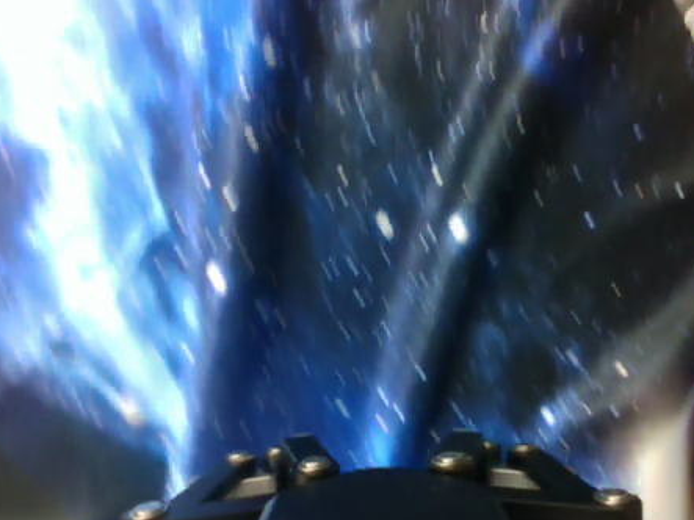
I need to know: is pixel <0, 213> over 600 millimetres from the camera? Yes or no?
No.
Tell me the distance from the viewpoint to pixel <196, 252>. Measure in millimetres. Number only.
404
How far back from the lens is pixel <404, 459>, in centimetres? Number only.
41.6
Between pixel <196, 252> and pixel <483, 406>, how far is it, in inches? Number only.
7.3
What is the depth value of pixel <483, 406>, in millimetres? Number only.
409
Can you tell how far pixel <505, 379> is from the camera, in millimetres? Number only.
402
